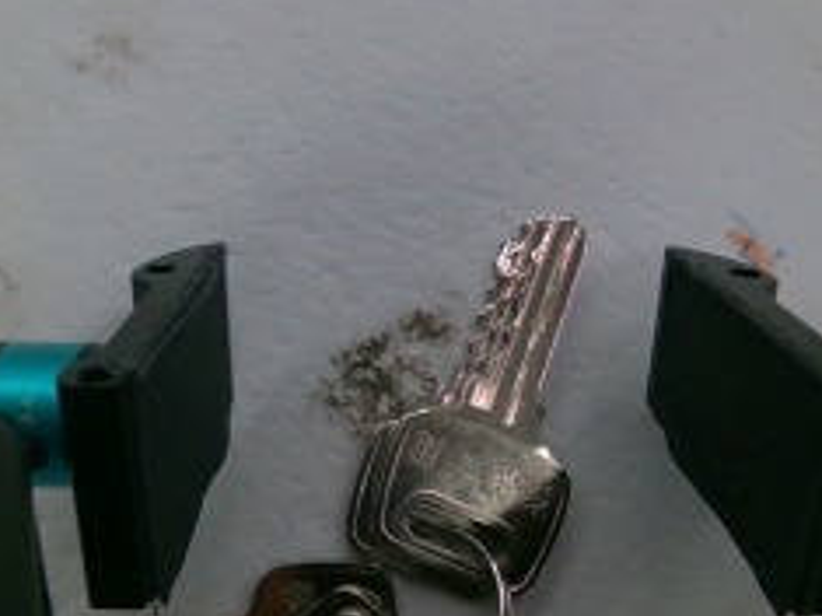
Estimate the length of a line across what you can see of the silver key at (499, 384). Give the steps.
True span ≈ 5.4 cm
Opposite edges: (435, 576), (555, 218)
Apparent span = √((555 − 435)² + (576 − 218)²) = 378 px
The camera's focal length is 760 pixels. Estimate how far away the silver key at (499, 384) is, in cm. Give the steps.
Depth = focal length × true span ÷ apparent span = 760 × 5.4 ÷ 378 = 10.9 cm
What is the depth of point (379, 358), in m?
0.112
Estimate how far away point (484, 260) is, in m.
0.115
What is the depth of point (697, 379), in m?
0.084
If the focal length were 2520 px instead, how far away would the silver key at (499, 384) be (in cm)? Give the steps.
Depth = focal length × true span ÷ apparent span = 2520 × 5.4 ÷ 378 = 36.0 cm
